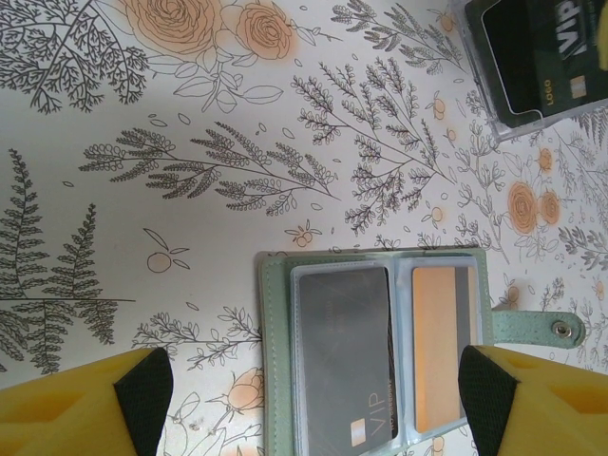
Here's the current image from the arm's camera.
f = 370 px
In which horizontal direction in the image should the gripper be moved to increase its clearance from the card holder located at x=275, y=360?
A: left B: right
B
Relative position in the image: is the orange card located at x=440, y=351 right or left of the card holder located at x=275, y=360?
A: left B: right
B
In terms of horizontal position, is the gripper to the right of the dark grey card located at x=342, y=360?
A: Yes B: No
B
